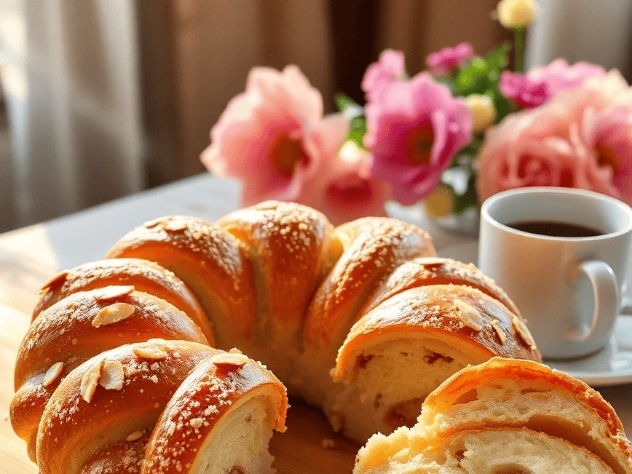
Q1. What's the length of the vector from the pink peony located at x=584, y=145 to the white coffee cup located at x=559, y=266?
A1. 12.1 centimetres.

